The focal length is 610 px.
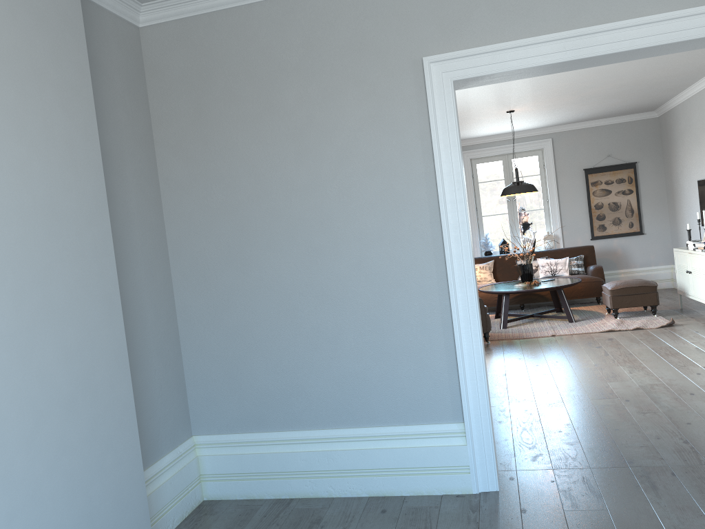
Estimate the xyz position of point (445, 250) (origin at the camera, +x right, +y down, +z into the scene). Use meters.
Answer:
(0.46, -0.05, 3.04)

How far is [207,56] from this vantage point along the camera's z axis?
3.30 m

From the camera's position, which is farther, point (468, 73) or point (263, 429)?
point (263, 429)

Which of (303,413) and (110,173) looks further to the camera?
(303,413)

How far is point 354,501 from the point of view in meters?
3.17

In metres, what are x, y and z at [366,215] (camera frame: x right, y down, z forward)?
(0.07, -0.23, 3.16)

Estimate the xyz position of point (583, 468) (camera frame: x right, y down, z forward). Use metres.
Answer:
(1.22, 1.10, 3.23)

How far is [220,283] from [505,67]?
6.09 feet

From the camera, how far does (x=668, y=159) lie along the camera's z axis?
9173 mm

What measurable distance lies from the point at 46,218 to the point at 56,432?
2.39ft

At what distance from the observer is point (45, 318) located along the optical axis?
6.74 ft

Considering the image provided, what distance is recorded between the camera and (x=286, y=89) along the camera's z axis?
321 cm

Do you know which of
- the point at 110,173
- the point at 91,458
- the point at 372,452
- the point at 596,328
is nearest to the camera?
the point at 91,458

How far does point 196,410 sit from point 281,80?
6.17 feet

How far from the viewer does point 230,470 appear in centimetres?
337

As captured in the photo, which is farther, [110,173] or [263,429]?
[263,429]

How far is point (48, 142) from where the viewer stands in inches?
85.1

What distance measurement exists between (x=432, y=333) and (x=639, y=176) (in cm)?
776

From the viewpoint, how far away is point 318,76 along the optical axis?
317cm

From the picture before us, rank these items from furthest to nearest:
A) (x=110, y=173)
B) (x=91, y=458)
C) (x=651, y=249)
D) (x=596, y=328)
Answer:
(x=651, y=249) > (x=596, y=328) > (x=110, y=173) > (x=91, y=458)

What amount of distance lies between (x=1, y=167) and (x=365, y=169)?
1703 mm

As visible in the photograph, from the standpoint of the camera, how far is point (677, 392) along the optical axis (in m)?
4.32

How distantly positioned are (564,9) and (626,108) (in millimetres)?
6650
